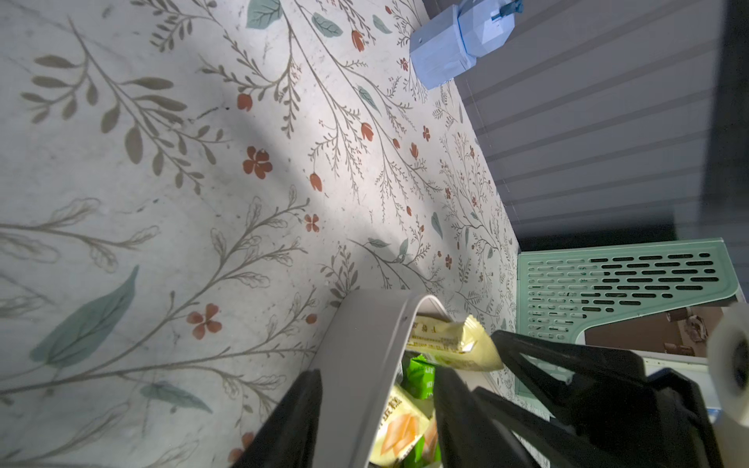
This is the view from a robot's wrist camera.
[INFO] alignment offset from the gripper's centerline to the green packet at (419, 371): 35 millimeters right and 89 millimeters down
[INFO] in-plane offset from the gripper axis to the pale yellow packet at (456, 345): 49 millimeters right and 38 millimeters down
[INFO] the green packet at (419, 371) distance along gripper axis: 71 millimeters
